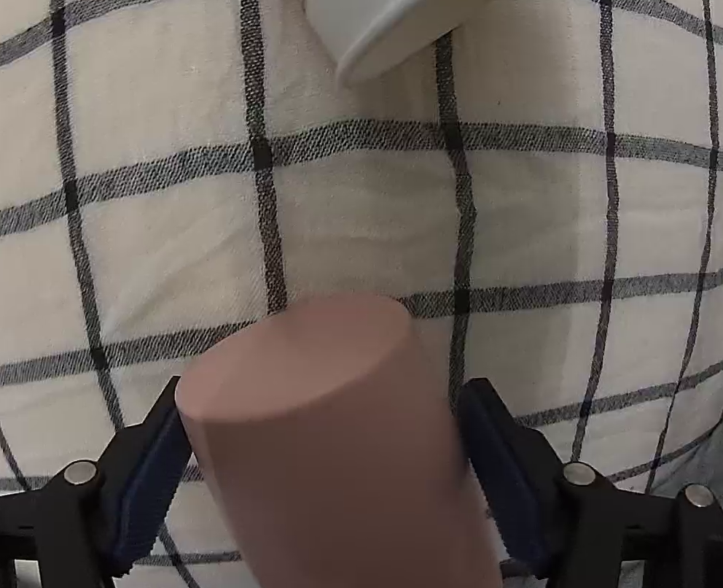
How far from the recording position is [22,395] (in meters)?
0.126

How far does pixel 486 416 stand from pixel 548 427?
0.287 ft

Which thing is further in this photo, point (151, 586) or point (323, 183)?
point (151, 586)

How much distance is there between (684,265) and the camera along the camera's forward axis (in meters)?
0.150

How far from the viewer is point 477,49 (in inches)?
4.36

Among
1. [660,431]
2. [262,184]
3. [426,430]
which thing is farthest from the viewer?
[660,431]

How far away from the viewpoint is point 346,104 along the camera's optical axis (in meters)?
0.111

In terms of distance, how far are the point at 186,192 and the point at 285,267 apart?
0.035 meters

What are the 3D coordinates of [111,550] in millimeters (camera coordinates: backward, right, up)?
(-58, -41, -44)

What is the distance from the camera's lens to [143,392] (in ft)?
0.433

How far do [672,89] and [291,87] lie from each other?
0.446ft

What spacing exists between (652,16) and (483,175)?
9.5cm

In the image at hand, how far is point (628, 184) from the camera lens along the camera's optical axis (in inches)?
5.24

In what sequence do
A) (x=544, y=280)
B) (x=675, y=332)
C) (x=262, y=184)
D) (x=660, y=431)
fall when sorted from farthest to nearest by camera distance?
(x=660, y=431) → (x=675, y=332) → (x=544, y=280) → (x=262, y=184)

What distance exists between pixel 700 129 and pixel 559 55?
75mm

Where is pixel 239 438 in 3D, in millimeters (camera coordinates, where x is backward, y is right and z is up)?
(-85, -24, -29)

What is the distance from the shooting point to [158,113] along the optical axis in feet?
0.340

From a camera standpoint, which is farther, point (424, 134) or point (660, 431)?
point (660, 431)

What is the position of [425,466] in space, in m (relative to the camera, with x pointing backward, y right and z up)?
(-0.092, 0.014, -0.038)

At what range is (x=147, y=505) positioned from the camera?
74mm

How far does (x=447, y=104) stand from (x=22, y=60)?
12.6cm

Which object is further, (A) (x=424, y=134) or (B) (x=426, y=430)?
(A) (x=424, y=134)

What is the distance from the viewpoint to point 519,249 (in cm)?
13.5
